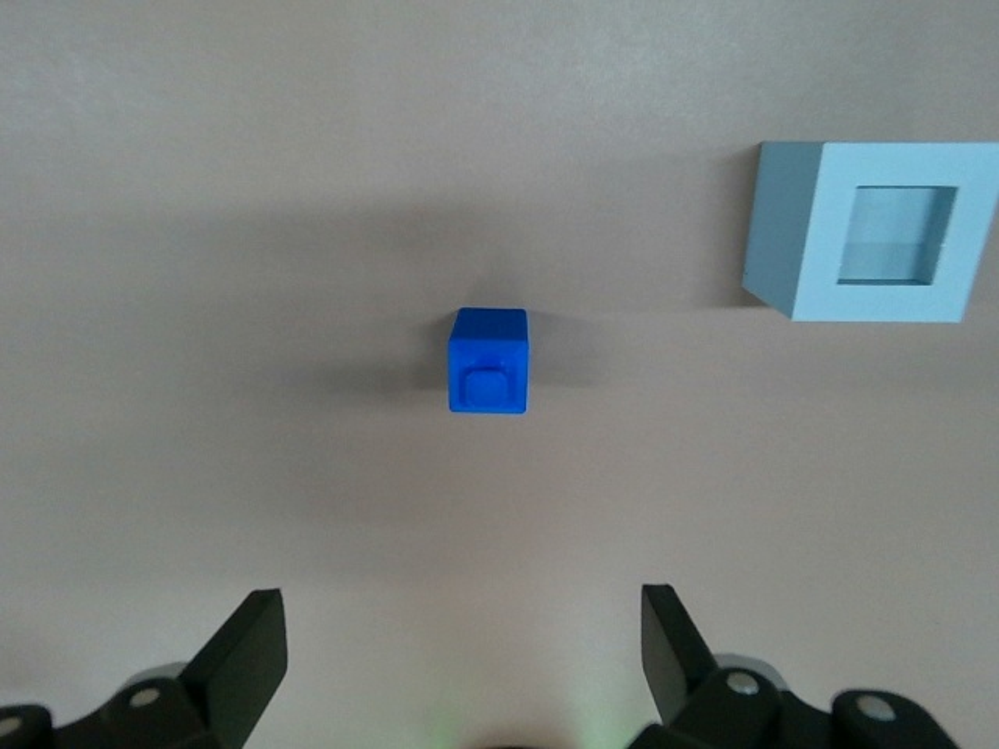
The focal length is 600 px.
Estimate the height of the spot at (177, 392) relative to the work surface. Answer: 0 millimeters
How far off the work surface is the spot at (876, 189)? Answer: 74 millimeters
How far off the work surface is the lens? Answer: 389 millimeters
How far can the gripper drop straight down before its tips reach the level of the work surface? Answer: 265 millimeters
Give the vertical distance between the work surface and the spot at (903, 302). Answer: 80 millimeters
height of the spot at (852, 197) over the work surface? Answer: 80 millimeters
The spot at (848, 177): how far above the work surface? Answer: 80 millimeters
